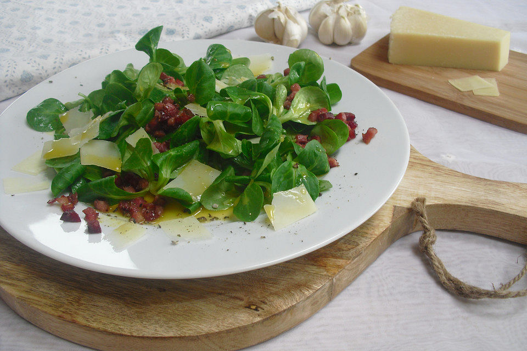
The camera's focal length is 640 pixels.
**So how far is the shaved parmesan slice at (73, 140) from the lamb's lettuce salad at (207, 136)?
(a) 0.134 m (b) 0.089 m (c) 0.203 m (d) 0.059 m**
(b) 0.089 m

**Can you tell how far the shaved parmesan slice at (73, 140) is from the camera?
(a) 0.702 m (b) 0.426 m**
(b) 0.426 m

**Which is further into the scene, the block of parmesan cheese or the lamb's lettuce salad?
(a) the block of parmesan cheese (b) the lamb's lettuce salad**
(a) the block of parmesan cheese

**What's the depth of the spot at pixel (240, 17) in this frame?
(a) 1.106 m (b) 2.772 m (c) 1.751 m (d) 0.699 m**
(d) 0.699 m

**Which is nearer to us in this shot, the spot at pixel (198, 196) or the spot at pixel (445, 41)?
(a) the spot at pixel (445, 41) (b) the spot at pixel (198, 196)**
(b) the spot at pixel (198, 196)

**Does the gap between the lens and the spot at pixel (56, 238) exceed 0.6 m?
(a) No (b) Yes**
(a) No

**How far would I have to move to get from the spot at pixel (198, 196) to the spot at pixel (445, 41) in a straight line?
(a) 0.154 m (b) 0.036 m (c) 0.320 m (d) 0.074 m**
(c) 0.320 m

